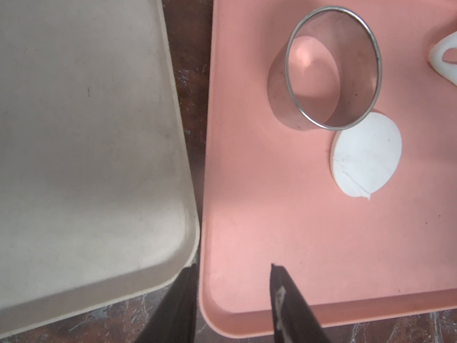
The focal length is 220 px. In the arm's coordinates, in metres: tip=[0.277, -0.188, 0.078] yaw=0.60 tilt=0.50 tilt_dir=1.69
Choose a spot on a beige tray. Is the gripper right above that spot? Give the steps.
Beige tray: at (62, 217)
Spot straight below the gripper: (211, 227)
Error right in the image ~ -0.094 m
Error up in the image ~ 0.013 m
Image right, in the arm's axes = (cos(yaw), sin(yaw)) = (cos(0.60), sin(0.60)) = (0.825, 0.565)
Image up, in the arm's axes = (-sin(yaw), cos(yaw)) = (-0.565, 0.825)
Move = error right * image right + error up * image up = -0.094 * (0.825, 0.565) + 0.013 * (-0.565, 0.825) = (-0.085, -0.042) m
Goal = tip + move = (0.277, -0.188) + (-0.085, -0.042) = (0.192, -0.230) m
Length of the move = sqrt((-0.085)**2 + (-0.042)**2) = 0.095 m
Lined up (within 0.02 m)? 0.095 >= 0.02, so no
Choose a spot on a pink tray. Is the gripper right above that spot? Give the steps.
Pink tray: at (440, 245)
Spot straight below the gripper: (211, 227)
Error right in the image ~ 0.225 m
Error up in the image ~ -0.035 m
Image right, in the arm's axes = (cos(yaw), sin(yaw)) = (cos(0.60), sin(0.60)) = (0.825, 0.565)
Image up, in the arm's axes = (-sin(yaw), cos(yaw)) = (-0.565, 0.825)
Move = error right * image right + error up * image up = 0.225 * (0.825, 0.565) + (-0.035) * (-0.565, 0.825) = (0.205, 0.098) m
Goal = tip + move = (0.277, -0.188) + (0.205, 0.098) = (0.482, -0.090) m
Length of the move = sqrt(0.205**2 + 0.098**2) = 0.227 m
Lined up (within 0.02 m)? 0.227 >= 0.02, so no
